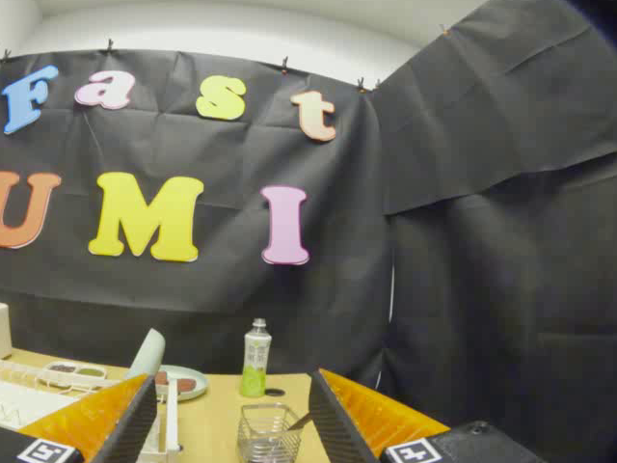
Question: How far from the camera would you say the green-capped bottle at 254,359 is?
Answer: 64 centimetres, roughly.

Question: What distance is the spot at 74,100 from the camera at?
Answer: I'd estimate 82 centimetres.

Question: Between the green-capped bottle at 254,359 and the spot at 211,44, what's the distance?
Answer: Approximately 146 centimetres.

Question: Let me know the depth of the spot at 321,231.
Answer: Looks like 113 centimetres.

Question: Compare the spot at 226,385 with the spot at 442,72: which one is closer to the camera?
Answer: The spot at 226,385 is the nearer one.

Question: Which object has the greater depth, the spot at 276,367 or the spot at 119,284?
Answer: The spot at 276,367, by depth.

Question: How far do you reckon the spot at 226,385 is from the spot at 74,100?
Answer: Looks like 123 centimetres.

